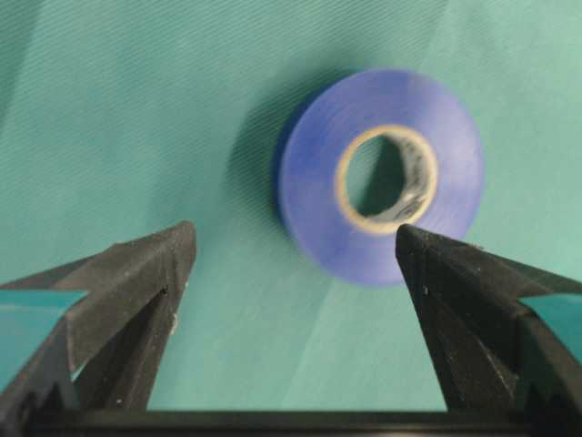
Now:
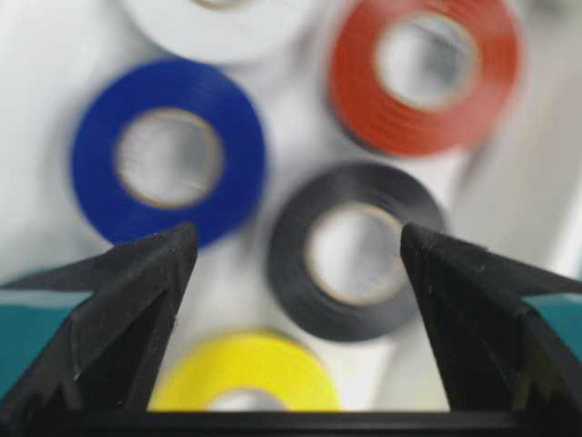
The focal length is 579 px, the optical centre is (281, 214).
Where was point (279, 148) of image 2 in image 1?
out of view
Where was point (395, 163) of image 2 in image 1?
out of view
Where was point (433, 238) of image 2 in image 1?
on the gripper
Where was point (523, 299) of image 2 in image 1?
on the gripper
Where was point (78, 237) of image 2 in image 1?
out of view
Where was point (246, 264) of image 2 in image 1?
out of view
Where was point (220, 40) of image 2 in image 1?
out of view
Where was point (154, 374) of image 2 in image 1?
on the gripper
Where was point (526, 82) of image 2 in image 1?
out of view
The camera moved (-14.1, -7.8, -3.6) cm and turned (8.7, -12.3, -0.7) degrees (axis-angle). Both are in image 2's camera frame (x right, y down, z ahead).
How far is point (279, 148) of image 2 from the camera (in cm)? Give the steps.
Same point in image 1: out of view, so can't triangulate
Depth by eye ≈ 22.9 cm
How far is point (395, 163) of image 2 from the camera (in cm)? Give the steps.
Same point in image 1: out of view, so can't triangulate
Depth by eye ≈ 22.8 cm
